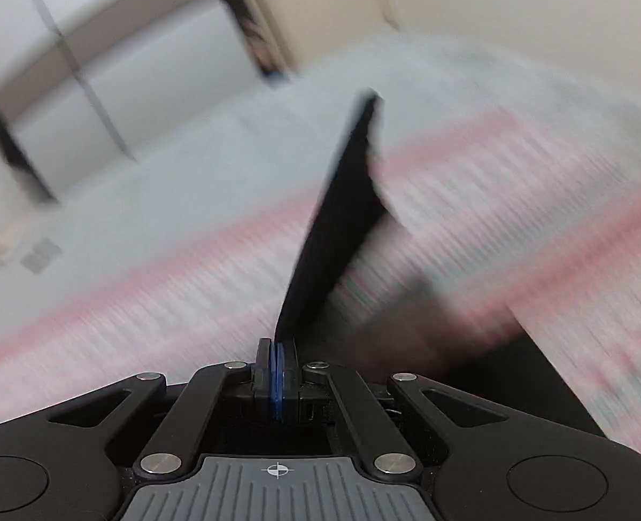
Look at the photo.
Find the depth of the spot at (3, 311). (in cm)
71.9 cm
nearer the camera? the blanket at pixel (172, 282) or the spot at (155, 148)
the blanket at pixel (172, 282)
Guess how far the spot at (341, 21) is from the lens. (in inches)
78.8 in
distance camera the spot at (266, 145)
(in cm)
75.9 cm
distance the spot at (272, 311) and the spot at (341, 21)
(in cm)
216.2 cm
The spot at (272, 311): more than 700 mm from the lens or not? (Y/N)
N
